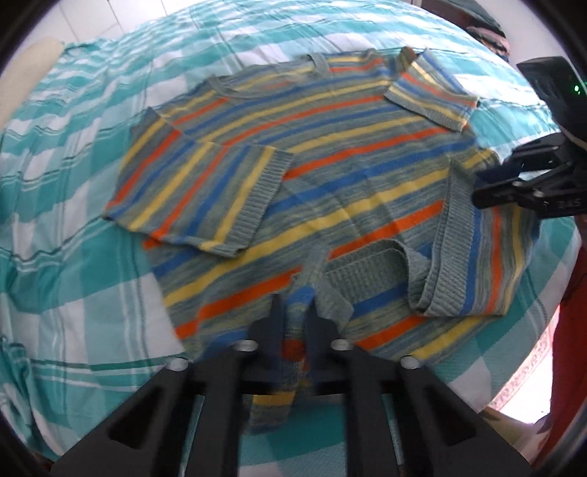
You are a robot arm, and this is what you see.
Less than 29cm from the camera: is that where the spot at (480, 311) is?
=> yes
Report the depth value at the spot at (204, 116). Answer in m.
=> 0.220m
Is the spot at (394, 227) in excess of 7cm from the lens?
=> yes
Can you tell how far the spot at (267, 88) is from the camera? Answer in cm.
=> 22.9cm
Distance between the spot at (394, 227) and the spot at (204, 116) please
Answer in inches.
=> 9.1in
